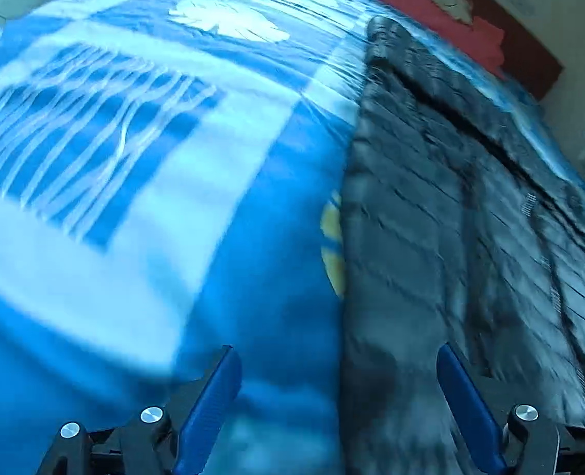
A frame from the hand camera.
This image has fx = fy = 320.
more distant: the spot at pixel [189, 188] or the spot at pixel [365, 374]	The spot at pixel [189, 188].
more distant: the spot at pixel [295, 284] or the spot at pixel [459, 39]	The spot at pixel [459, 39].
more distant: the spot at pixel [450, 28] or the spot at pixel [256, 232]	The spot at pixel [450, 28].
the spot at pixel [563, 116] depth (from camera)	113.9 centimeters.
range the spot at pixel [459, 39] to the spot at pixel [450, 28]	6.7 centimeters.
the spot at pixel [295, 284] / the spot at pixel [189, 188] distance	6.7 centimeters.
straight-line distance the spot at pixel [563, 116] to the spot at pixel [256, 232]	186.6 centimeters.
